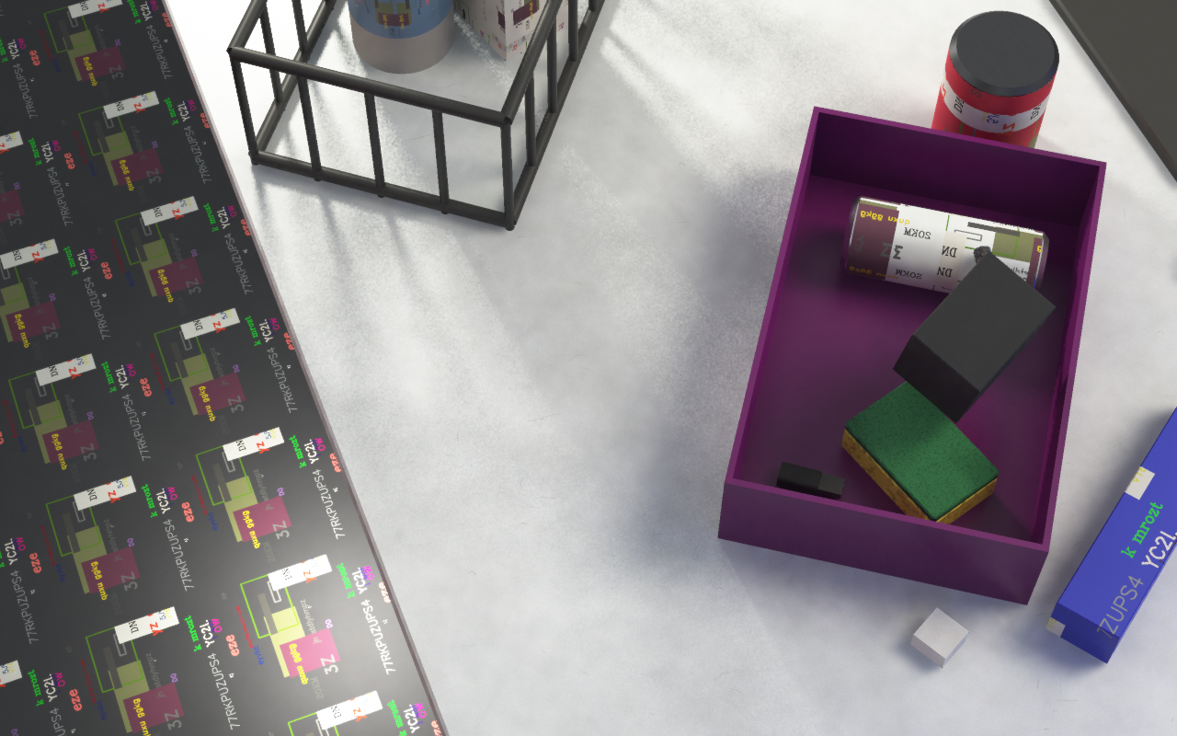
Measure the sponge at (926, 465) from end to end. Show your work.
Actual size ~ 9.2 cm
Endpoints: (871, 405), (968, 510)
Size in pixels = sqrt((968 - 871)**2 + (510 - 405)**2) = 143 px
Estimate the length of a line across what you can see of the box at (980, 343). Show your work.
Actual size ~ 5.5 cm
Endpoints: (938, 306), (1006, 367)
Size in pixels = sqrt((1006 - 938)**2 + (367 - 306)**2) = 91 px
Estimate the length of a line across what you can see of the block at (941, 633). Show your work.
Actual size ~ 2.9 cm
Endpoints: (925, 655), (953, 619)
Size in pixels = sqrt((953 - 925)**2 + (655 - 619)**2) = 46 px
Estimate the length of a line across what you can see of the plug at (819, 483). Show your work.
Actual size ~ 4.1 cm
Endpoints: (779, 473), (842, 489)
Size in pixels = sqrt((842 - 779)**2 + (489 - 473)**2) = 65 px
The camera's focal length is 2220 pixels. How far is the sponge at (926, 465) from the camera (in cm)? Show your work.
Depth = focal length * actual size / size in pixels = 2220 * 9.2 / 143 = 142.8 cm
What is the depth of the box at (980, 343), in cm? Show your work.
Depth = focal length * actual size / size in pixels = 2220 * 5.5 / 91 = 134.2 cm
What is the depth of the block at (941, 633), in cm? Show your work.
Depth = focal length * actual size / size in pixels = 2220 * 2.9 / 46 = 140.0 cm
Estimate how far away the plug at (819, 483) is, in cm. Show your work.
Depth = focal length * actual size / size in pixels = 2220 * 4.1 / 65 = 140.0 cm
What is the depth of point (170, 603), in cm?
232.8
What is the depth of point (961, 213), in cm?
155.6
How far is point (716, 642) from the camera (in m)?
1.388
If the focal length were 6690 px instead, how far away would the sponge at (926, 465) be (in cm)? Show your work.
Depth = focal length * actual size / size in pixels = 6690 * 9.2 / 143 = 430.4 cm
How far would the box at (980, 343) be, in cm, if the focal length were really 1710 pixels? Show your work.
Depth = focal length * actual size / size in pixels = 1710 * 5.5 / 91 = 103.4 cm
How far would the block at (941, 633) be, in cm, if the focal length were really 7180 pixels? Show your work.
Depth = focal length * actual size / size in pixels = 7180 * 2.9 / 46 = 452.7 cm
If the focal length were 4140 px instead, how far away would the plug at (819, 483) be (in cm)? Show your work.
Depth = focal length * actual size / size in pixels = 4140 * 4.1 / 65 = 261.1 cm
